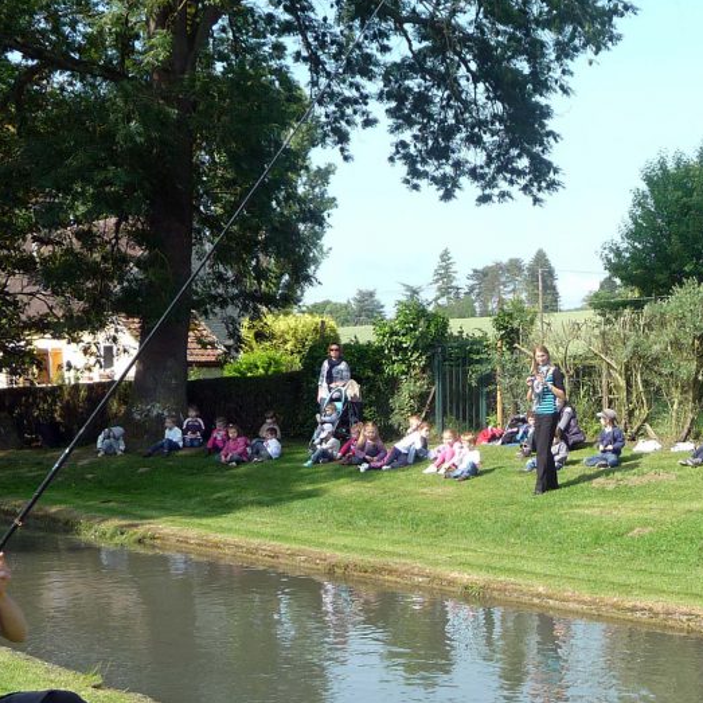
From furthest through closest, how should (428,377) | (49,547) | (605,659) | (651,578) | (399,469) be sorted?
(428,377) > (399,469) > (49,547) > (651,578) > (605,659)

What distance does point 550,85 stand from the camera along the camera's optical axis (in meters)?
29.9

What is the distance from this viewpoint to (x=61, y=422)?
35.0 meters

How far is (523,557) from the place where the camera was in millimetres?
15787

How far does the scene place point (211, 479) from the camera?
80.7 ft

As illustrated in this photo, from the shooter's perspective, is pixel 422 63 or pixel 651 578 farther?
pixel 422 63

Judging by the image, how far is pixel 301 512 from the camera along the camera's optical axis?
2046cm

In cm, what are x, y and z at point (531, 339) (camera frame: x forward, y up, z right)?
(2528, 24, 357)

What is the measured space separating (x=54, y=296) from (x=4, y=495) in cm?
495

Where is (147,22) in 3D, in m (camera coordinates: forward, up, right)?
(24.66, 6.32, -3.92)

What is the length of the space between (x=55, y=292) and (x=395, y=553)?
12.8 m

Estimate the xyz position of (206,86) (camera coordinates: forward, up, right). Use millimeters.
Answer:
(25661, 5292, -2903)

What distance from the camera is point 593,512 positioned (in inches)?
697

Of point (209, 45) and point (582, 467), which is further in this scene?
point (209, 45)

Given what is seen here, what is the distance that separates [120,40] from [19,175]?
3.42m

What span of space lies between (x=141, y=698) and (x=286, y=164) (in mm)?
17239

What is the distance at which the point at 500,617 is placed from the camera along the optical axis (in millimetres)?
12762

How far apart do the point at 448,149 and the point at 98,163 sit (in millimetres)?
10040

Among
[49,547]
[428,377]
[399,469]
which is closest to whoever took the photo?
[49,547]

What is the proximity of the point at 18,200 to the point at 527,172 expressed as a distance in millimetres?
12204

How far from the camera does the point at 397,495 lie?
68.4 feet

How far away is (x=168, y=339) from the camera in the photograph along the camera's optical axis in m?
28.8

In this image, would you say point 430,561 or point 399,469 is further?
point 399,469
